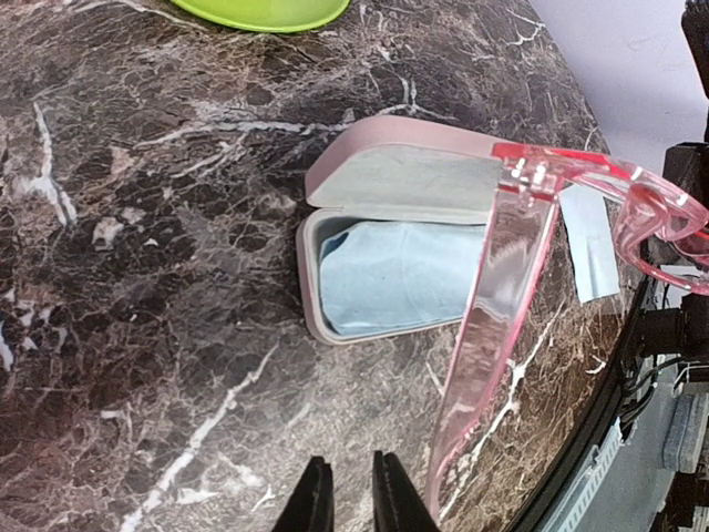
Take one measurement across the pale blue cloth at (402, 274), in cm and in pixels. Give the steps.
Real size ≈ 6.1 cm
Edges: (402, 222), (402, 329)
Apparent size = 329 - 222 = 107 px
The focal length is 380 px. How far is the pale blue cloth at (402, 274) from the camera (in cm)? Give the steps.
Distance from the camera = focal length × real size / apparent size = 380 × 6.1 / 107 = 21.7 cm
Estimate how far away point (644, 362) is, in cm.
40.3
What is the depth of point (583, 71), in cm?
46.2
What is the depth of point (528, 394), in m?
0.276
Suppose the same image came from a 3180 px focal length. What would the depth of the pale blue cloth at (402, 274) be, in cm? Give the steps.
Distance from the camera = focal length × real size / apparent size = 3180 × 6.1 / 107 = 181.3 cm
